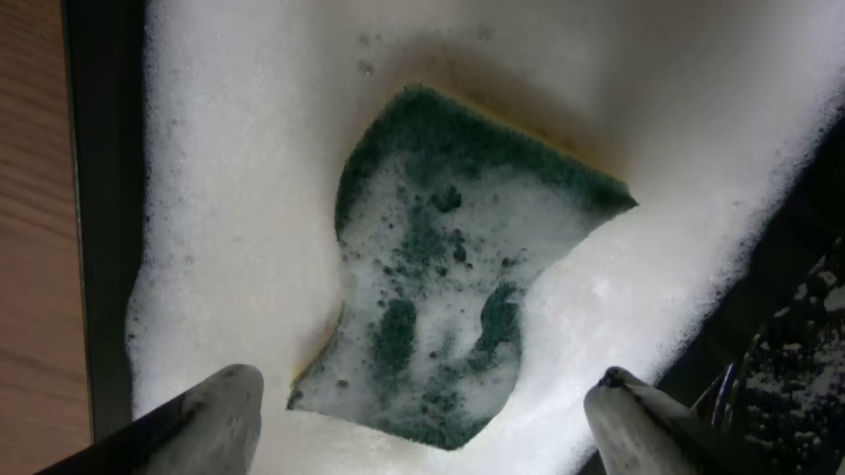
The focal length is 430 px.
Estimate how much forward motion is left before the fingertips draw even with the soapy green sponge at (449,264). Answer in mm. Around 40 mm.
